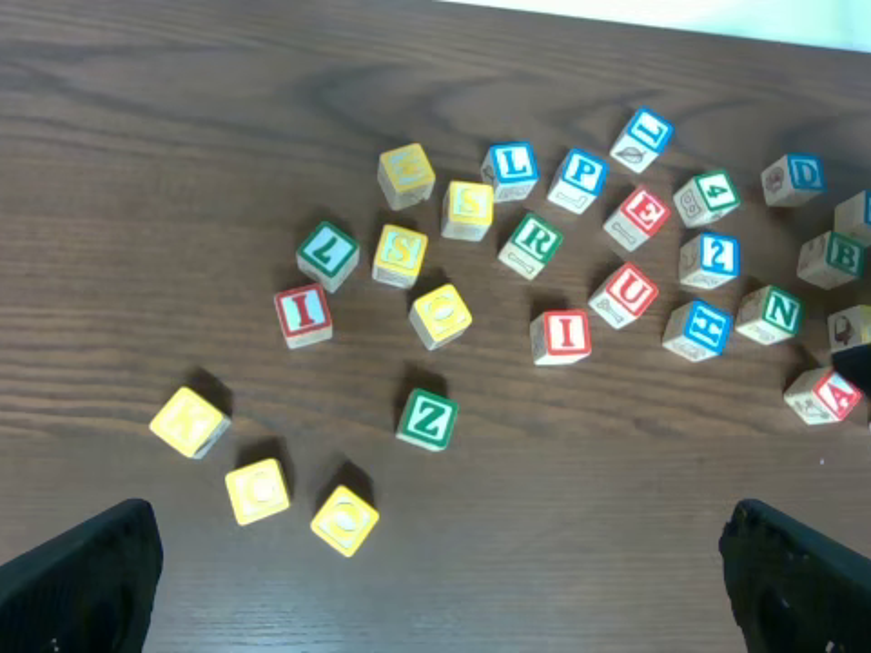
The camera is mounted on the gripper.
> Sweeping your eyes across the image from left to right, which do you reach first, the blue-faced cube at 583,171 or the block at 191,423?
the block
> A vertical partition drawn in the image halfway between the blue-faced cube at 583,171 and the block at 191,423 splits the picture in two. Which part holds the blue-faced cube at 583,171: right or left?
right
> Would a gripper nudging the yellow wooden cube at 256,488 straight to the image's closest side edge push it left or right?
left
> Zoomed in at the top of this image and scrolling down, which of the blue-faced cube at 583,171 or the block at 191,423 comes into view first?
the blue-faced cube
